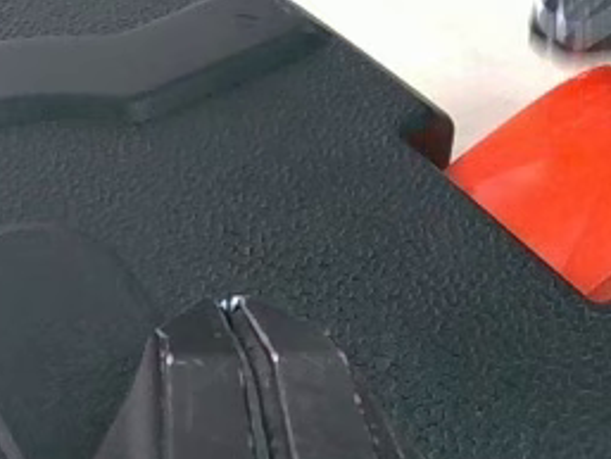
- point (39,400) z distance from camera (cm): 9.2
- point (108,51) or point (272,317) farther away: point (108,51)
- shallower of point (84,410) and point (505,177): point (84,410)
